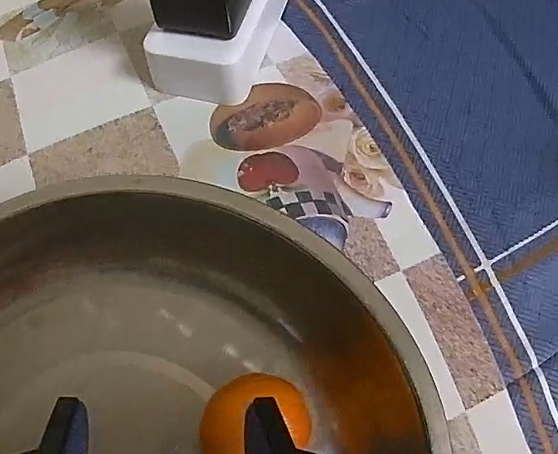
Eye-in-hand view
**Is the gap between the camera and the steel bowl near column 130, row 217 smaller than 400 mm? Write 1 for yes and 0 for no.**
1

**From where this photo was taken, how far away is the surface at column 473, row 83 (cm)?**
Approximately 25.3 cm.

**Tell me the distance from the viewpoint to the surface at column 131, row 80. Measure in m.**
Depth: 0.249 m.

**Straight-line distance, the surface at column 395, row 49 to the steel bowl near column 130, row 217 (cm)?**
Just about 17.0 cm.

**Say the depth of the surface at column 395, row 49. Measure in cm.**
It's about 26.1 cm away.

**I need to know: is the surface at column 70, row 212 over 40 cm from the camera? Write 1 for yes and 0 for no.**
0

